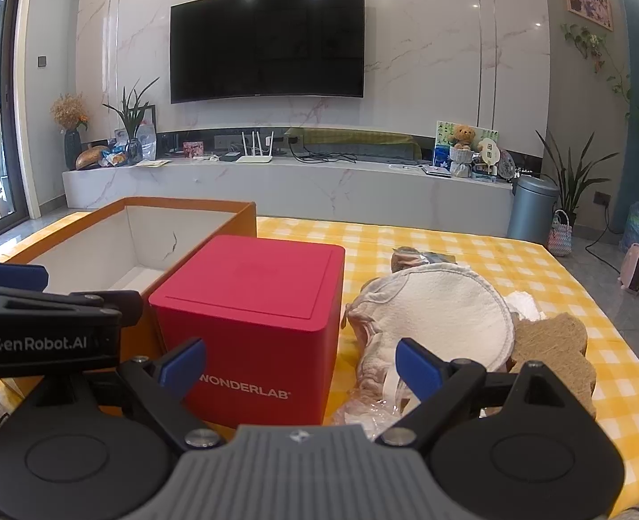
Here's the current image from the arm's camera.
Operator: What's the distance between the point at (x=226, y=56) and the point at (x=162, y=32)?
A. 0.13 m B. 0.64 m C. 0.29 m
Robot: B.
Operator: How far back from the lens is the point at (x=462, y=165)?
A. 1.79 m B. 0.84 m
Robot: A.
Operator: Estimate the distance from the camera to the point at (x=226, y=56).
A. 3.81 m B. 17.93 m C. 1.76 m D. 8.26 m
Robot: C.
Operator: depth from camera for the point at (x=348, y=261)
A. 0.53 m B. 0.95 m
Robot: A.
Operator: Okay, the point at (x=99, y=126) versus the point at (x=162, y=32): which one's closer to the camera?
A. the point at (x=162, y=32) B. the point at (x=99, y=126)
Robot: A.
Operator: Give me the depth of the point at (x=246, y=60).
A. 0.95 m B. 1.76 m C. 0.51 m D. 3.26 m
Robot: B.
